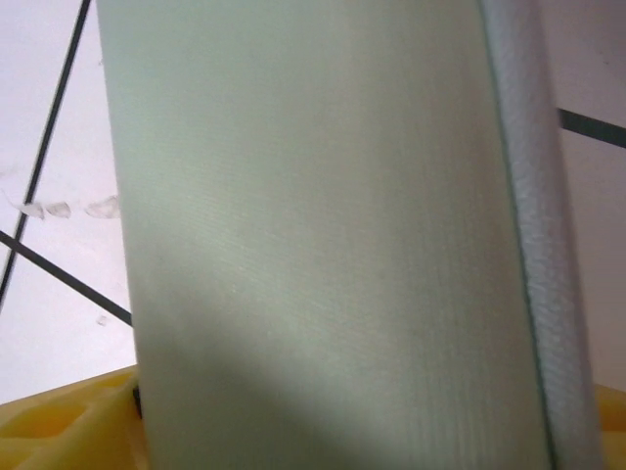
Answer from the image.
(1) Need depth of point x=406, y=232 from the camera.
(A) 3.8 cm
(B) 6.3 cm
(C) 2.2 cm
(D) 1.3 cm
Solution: (B)
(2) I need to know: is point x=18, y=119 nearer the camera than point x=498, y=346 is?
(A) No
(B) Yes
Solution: (A)
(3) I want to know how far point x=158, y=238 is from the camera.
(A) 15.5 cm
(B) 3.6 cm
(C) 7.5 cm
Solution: (C)
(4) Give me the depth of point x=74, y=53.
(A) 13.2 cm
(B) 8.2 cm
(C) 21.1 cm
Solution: (A)
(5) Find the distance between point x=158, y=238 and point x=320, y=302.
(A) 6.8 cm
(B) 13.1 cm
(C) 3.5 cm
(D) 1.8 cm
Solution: (C)
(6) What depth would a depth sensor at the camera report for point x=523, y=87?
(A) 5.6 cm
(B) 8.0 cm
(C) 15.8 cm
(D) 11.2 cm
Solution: (B)
